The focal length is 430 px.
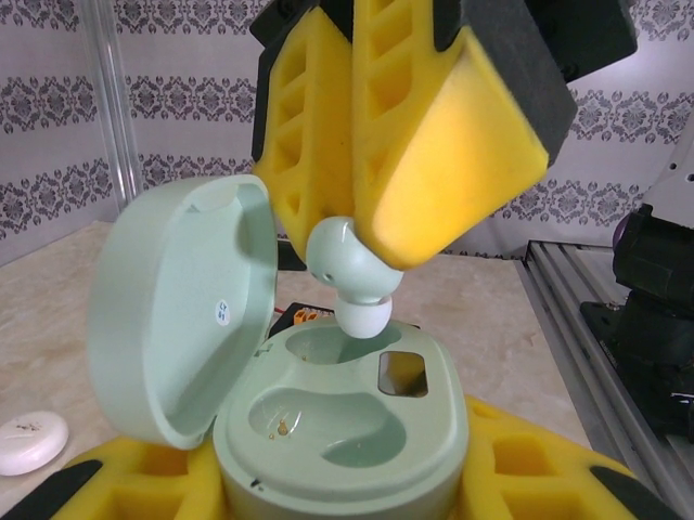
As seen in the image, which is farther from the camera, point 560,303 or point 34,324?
point 560,303

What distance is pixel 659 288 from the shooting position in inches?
14.02

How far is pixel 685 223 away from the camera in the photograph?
13.24 inches

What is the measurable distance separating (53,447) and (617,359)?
48.9 cm

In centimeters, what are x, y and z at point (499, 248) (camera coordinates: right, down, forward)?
(27.1, -2.5, 72.4)

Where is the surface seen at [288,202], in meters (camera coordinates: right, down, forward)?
(-0.011, -0.013, 0.093)

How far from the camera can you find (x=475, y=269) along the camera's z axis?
1.993 ft

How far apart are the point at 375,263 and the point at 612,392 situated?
1.328ft

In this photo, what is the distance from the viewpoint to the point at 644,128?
611 mm

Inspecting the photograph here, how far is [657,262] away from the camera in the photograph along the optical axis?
0.354m

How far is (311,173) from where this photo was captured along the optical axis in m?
0.089

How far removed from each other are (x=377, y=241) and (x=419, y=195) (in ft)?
0.035

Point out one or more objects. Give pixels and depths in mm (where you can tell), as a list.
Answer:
- mint green earbud (352, 287): 80 mm
- white pebble-shaped case (30, 442): 296 mm
- lid (174, 314)
- mint green charging case (336, 433): 67 mm

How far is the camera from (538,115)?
0.263 feet

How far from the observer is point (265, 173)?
0.340 ft

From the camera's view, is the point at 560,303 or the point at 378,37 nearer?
the point at 378,37

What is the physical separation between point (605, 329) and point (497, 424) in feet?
1.531

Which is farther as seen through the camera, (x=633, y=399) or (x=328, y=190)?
(x=633, y=399)
